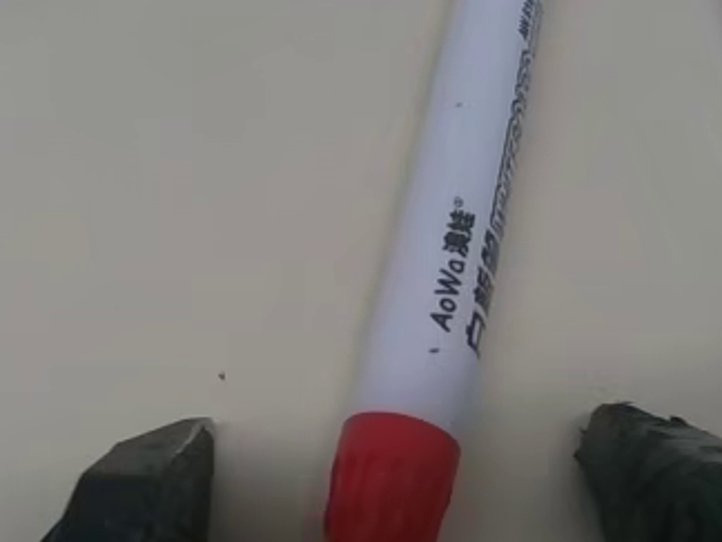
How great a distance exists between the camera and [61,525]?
2.85 inches

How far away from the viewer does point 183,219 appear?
4.97 inches

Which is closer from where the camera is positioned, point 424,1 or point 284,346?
point 284,346

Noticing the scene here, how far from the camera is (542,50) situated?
0.489ft

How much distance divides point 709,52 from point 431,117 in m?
0.055

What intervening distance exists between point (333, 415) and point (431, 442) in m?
0.017

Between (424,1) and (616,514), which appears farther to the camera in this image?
(424,1)

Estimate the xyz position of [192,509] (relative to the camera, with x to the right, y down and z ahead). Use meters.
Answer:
(-0.018, 0.025, 0.091)

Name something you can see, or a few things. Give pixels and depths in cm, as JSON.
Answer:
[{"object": "red marker", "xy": [444, 282], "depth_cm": 10.5}]

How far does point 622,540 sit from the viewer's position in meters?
0.093

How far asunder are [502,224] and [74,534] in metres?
0.068

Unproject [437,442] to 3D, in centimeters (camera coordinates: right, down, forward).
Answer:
(0.8, 1.9, 9.4)

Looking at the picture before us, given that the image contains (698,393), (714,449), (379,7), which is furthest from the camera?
(379,7)

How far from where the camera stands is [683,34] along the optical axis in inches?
6.00

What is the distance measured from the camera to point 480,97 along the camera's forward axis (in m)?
0.123

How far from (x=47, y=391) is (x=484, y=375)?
0.055 metres

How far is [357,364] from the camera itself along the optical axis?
11.1 cm

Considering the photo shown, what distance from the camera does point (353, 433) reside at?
95 mm
